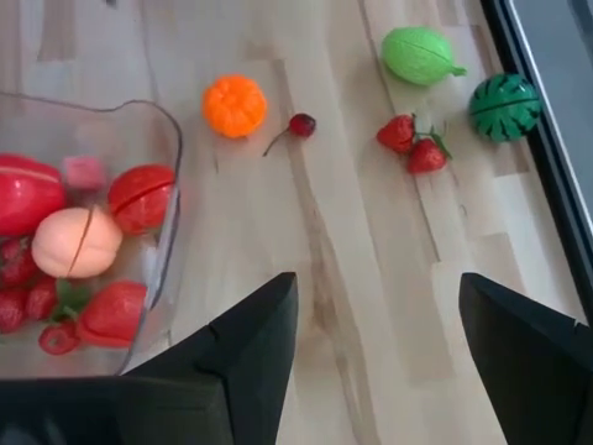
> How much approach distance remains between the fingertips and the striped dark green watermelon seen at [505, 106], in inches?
10.6 inches
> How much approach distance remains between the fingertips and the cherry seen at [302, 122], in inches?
10.4 inches
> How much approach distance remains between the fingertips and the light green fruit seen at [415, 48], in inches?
11.7 inches
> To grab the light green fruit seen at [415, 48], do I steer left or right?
right
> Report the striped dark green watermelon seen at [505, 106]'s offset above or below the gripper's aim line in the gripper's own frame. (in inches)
up 1.0 inches
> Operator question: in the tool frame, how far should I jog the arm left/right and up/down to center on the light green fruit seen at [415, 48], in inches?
right 1.8 inches; up 2.9 inches
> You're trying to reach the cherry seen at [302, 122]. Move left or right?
left
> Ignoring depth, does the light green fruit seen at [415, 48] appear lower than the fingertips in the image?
no
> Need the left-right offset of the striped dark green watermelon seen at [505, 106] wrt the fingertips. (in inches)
right 4.9 inches
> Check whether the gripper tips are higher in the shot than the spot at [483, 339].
yes
